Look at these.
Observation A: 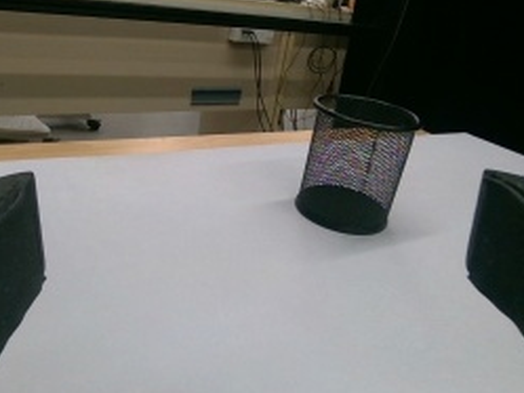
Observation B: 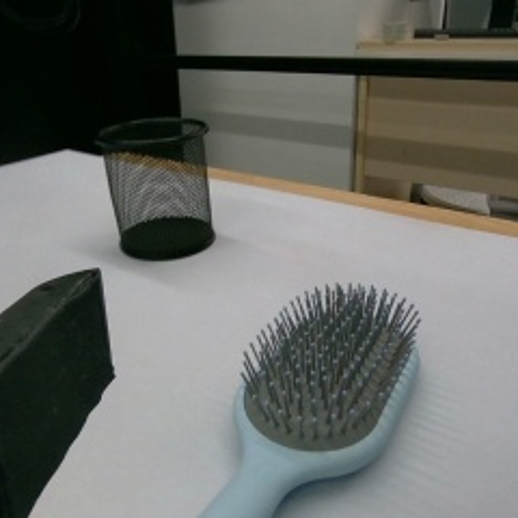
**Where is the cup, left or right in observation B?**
left

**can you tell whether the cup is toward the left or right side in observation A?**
right

